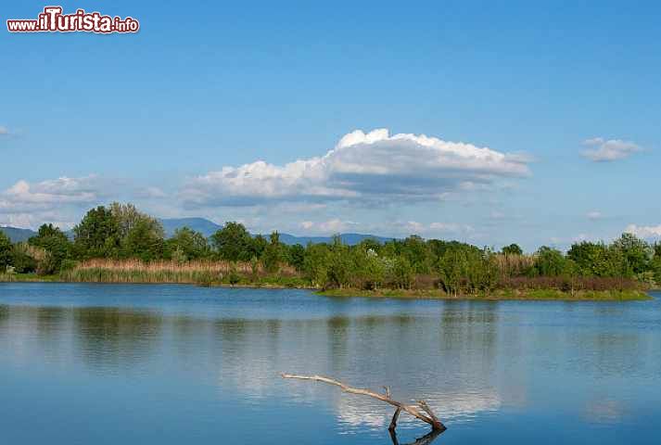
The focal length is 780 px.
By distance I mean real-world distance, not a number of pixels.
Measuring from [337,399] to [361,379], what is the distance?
2526 mm

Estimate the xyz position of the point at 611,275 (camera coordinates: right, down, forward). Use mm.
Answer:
(24157, 4584, 67250)

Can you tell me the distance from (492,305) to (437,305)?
4.09 m

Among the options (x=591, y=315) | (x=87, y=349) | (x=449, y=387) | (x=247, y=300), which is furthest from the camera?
(x=247, y=300)

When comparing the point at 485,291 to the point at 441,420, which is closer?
the point at 441,420

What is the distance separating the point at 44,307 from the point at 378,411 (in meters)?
36.6

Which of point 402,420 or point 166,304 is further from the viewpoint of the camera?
point 166,304

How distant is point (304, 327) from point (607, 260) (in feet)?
134

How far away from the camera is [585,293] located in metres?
63.4

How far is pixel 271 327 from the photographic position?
119ft

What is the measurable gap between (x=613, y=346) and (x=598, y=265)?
38595 mm

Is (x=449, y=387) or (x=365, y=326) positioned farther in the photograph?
(x=365, y=326)

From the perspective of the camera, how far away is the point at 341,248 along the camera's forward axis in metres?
72.9

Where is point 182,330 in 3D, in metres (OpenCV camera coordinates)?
(-6.57, 4.78, 34.62)

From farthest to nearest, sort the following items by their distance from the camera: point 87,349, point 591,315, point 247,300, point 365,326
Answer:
point 247,300, point 591,315, point 365,326, point 87,349

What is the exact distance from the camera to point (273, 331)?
34.6 metres

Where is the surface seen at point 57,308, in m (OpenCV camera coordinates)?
(-16.80, 5.28, 48.19)

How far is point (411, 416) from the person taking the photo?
17.2 metres

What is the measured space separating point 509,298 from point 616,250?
17996 mm

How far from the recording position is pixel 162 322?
38688 millimetres

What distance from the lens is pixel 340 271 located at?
2689 inches

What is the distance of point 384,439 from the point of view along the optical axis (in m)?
15.2

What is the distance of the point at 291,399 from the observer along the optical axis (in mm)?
18812
